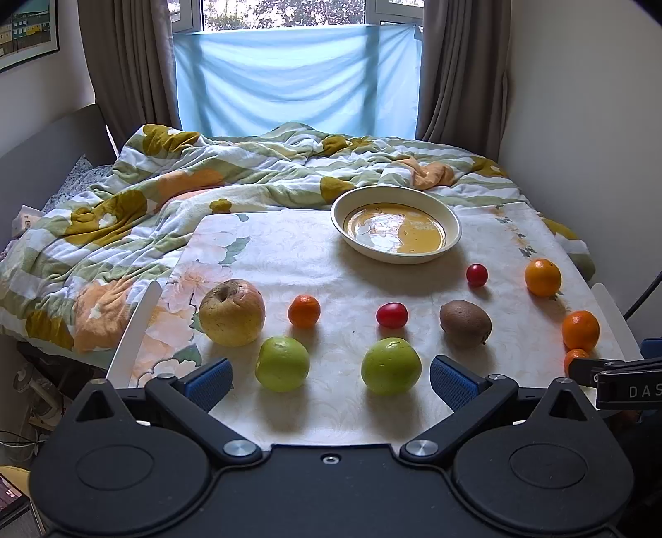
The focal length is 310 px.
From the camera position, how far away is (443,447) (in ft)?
0.198

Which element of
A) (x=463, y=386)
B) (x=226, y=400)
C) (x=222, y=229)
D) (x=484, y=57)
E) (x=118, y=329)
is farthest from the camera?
(x=484, y=57)

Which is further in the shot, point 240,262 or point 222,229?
point 222,229

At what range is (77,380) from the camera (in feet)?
2.705

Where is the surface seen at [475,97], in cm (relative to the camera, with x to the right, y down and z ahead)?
(71.9, -95.6, 119.4)

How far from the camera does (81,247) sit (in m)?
0.705

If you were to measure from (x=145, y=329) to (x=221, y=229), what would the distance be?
21.9 cm

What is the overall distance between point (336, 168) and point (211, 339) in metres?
0.926

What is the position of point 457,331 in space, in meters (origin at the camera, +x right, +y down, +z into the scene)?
(0.131, 0.043, 0.299)

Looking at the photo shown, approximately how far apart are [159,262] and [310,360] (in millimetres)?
590

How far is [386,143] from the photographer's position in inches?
49.11

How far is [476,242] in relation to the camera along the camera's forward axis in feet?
1.489

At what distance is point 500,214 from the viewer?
0.527 metres

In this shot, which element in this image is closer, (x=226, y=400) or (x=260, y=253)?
(x=226, y=400)

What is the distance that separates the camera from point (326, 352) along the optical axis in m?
0.315

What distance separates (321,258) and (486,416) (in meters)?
0.362

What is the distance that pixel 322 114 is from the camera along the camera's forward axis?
144.0 centimetres

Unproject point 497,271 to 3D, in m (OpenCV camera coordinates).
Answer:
(0.244, -0.026, 0.405)

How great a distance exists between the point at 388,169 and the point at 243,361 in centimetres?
82.5

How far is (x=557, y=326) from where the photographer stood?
0.331 meters

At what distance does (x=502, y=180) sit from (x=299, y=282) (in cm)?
103.1

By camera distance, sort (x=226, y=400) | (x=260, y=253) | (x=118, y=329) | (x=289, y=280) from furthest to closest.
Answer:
(x=118, y=329) > (x=260, y=253) > (x=289, y=280) > (x=226, y=400)
